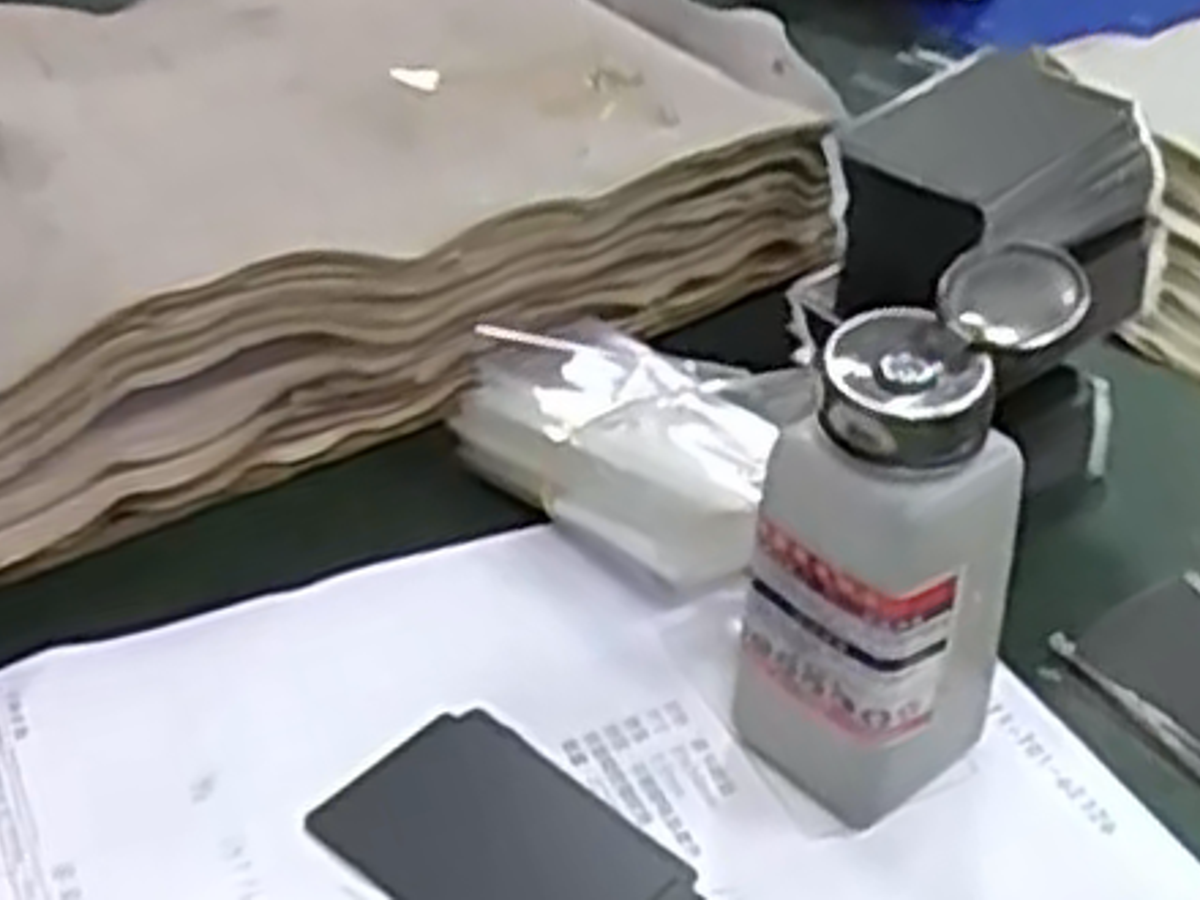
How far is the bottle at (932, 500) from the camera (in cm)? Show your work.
Edges: (1002, 244), (850, 830)
Physical size: about 15.6 cm
Size in pixels = sqrt((1002 - 850)^2 + (830 - 244)^2) = 605 px
Focal length: about 1760 px
Depth = focal length * physical size / size in pixels = 1760 * 15.6 / 605 = 45.4 cm
